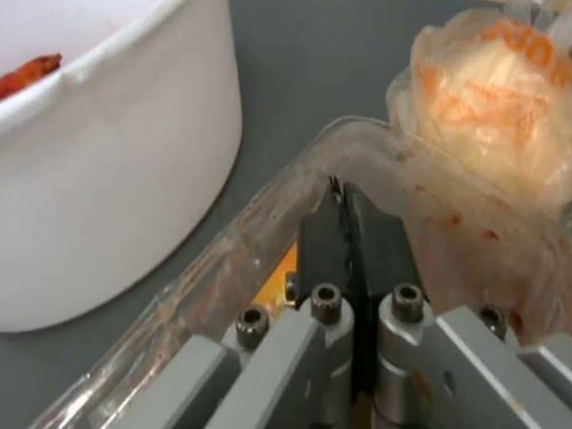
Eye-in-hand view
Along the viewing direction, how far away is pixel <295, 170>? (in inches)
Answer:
8.5 inches or so.
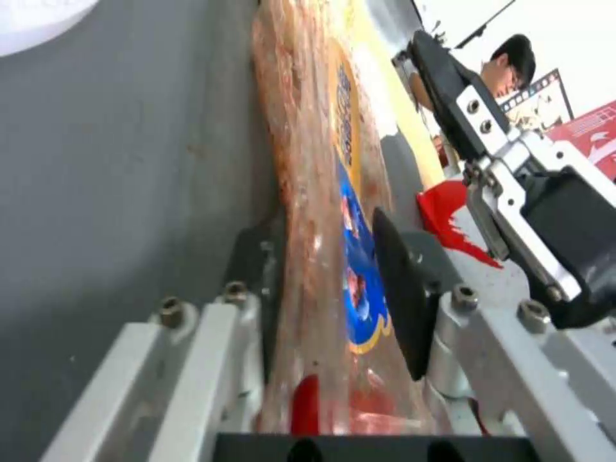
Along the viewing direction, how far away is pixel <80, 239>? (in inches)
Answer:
3.3 inches or so.
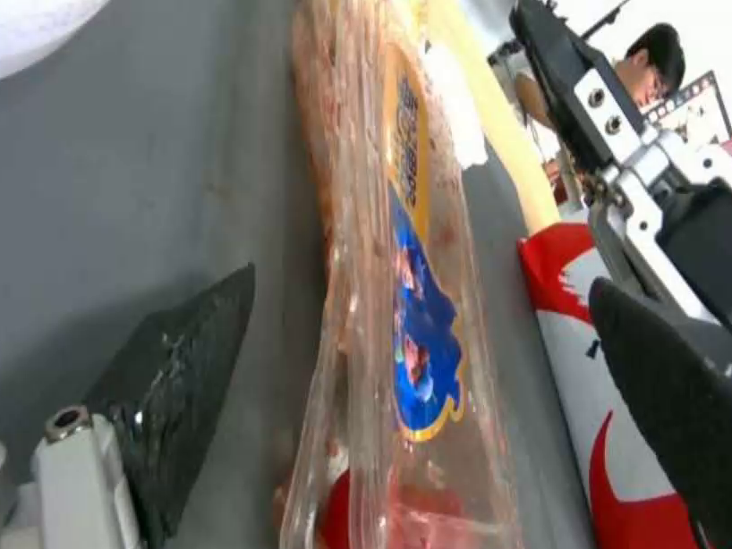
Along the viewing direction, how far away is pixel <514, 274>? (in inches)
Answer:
16.0 inches or so.
